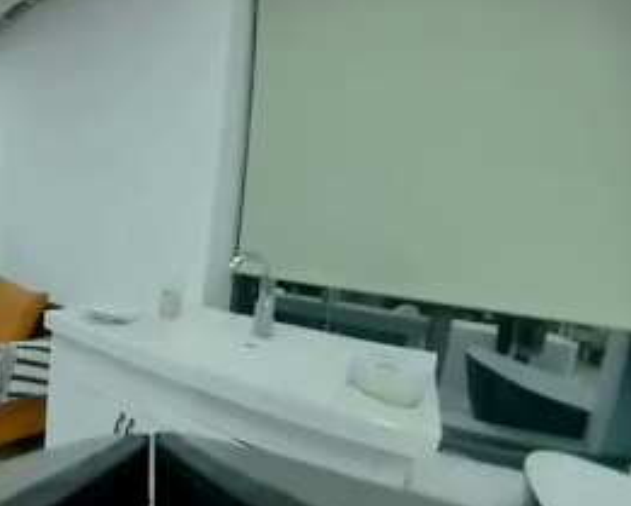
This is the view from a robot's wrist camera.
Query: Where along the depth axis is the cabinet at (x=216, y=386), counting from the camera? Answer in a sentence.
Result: The cabinet at (x=216, y=386) appears at a camera distance of 25.6 inches.
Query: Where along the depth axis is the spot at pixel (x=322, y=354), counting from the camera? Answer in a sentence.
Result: The spot at pixel (x=322, y=354) appears at a camera distance of 40.4 inches.
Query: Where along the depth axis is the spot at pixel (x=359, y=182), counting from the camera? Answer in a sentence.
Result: The spot at pixel (x=359, y=182) appears at a camera distance of 48.6 inches.
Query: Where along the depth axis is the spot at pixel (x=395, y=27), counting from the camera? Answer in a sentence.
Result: The spot at pixel (x=395, y=27) appears at a camera distance of 46.8 inches.
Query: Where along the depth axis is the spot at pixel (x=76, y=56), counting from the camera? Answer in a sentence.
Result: The spot at pixel (x=76, y=56) appears at a camera distance of 54.3 inches.
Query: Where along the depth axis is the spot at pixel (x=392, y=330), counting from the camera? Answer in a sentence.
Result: The spot at pixel (x=392, y=330) appears at a camera distance of 67.6 inches.
